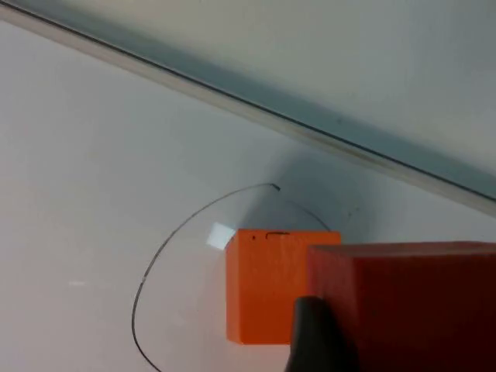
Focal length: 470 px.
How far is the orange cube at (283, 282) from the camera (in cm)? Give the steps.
Physical size: about 4.7 cm
Edges: (283, 231), (283, 344)
Size in the image = 344 - 231 = 113 px
Depth = focal length * physical size / size in the image = 470 * 4.7 / 113 = 19.5 cm
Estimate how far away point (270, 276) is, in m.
0.205
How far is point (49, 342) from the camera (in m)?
0.246
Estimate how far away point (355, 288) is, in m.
0.105
